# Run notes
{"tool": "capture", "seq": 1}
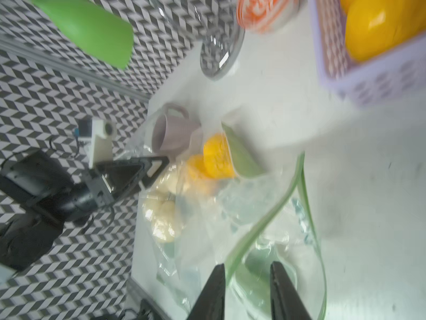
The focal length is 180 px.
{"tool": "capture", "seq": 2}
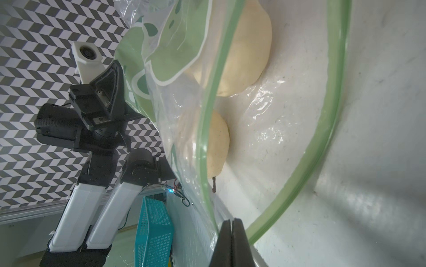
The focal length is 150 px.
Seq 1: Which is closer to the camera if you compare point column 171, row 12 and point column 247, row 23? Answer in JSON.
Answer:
{"answer": "point column 247, row 23"}
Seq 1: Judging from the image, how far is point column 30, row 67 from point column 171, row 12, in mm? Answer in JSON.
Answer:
{"answer_mm": 528}
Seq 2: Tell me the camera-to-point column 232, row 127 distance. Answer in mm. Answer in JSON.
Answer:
{"answer_mm": 183}
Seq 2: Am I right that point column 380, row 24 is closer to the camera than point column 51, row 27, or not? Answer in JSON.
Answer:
{"answer": true}
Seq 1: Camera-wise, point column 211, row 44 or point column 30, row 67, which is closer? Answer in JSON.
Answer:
{"answer": "point column 211, row 44"}
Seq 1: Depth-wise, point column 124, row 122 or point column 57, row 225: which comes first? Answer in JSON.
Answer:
{"answer": "point column 57, row 225"}
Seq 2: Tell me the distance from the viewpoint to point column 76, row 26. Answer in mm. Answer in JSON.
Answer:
{"answer_mm": 456}
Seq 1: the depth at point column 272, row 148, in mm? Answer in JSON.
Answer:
{"answer_mm": 251}
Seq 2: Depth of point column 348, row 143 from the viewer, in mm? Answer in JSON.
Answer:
{"answer_mm": 84}
